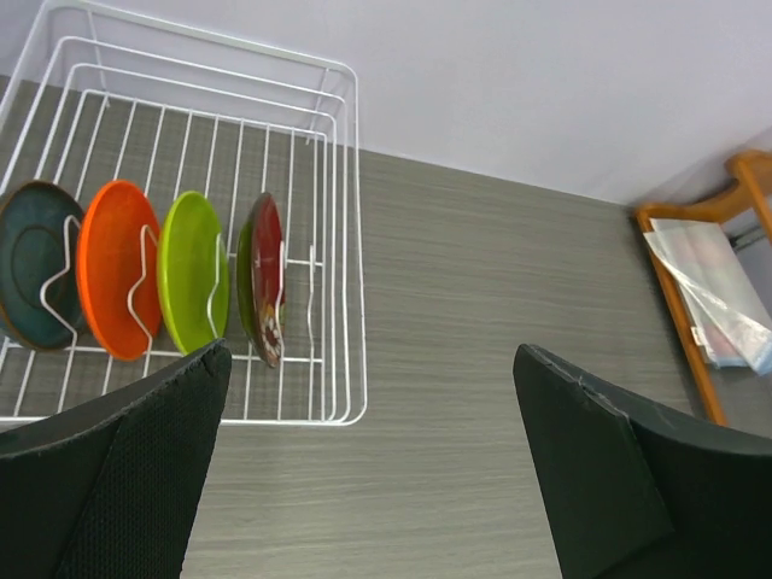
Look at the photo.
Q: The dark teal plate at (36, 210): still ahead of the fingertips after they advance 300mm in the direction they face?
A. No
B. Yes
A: A
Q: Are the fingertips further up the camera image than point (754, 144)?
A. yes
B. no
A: B
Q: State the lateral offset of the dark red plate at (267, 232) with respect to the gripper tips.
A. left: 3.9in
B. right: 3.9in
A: A
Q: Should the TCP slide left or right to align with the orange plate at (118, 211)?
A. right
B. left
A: B
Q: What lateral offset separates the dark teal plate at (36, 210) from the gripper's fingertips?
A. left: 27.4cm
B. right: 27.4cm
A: A
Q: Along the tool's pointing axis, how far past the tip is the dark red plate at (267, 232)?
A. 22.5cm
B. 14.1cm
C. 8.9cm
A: A
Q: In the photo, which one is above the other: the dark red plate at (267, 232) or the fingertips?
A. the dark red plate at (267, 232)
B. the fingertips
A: A
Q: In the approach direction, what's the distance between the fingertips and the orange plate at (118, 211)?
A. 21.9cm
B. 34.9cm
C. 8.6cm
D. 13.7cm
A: A
